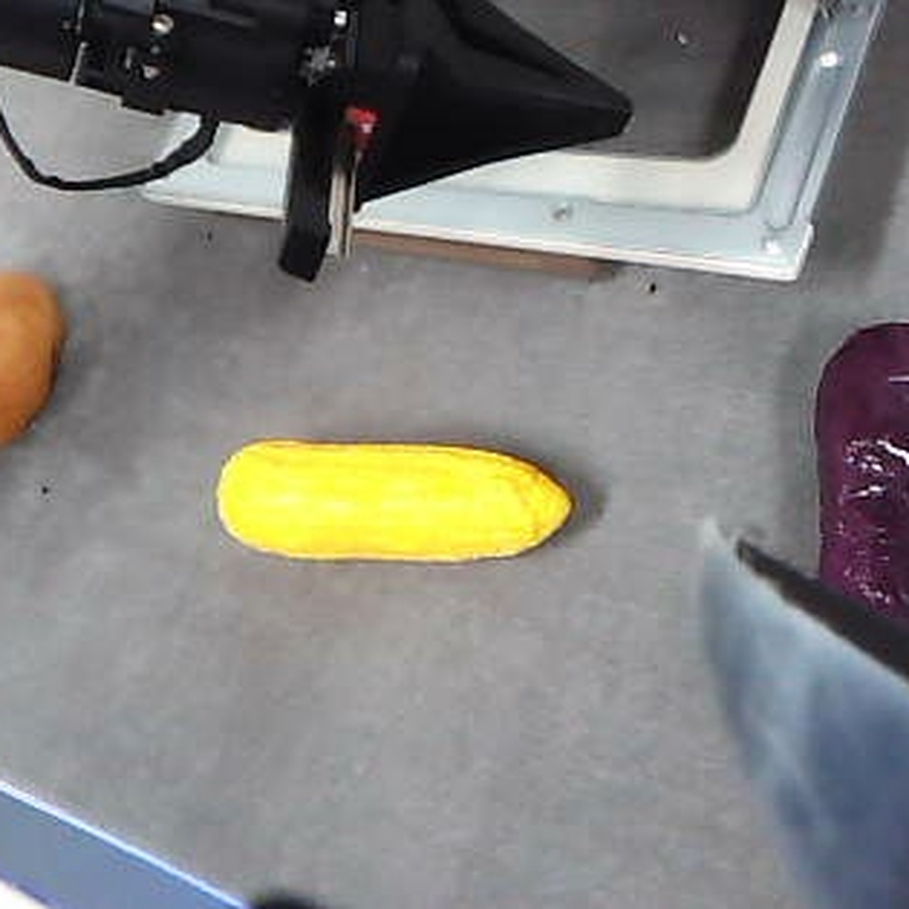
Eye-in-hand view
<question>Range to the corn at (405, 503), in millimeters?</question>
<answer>452 millimeters.</answer>
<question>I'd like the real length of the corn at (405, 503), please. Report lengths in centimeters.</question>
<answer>13.0 centimeters.</answer>
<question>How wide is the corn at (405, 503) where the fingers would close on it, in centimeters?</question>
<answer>4.0 centimeters.</answer>
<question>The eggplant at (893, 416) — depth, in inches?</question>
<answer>15.1 inches.</answer>
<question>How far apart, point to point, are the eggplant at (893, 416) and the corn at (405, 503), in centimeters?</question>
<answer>15.6 centimeters.</answer>
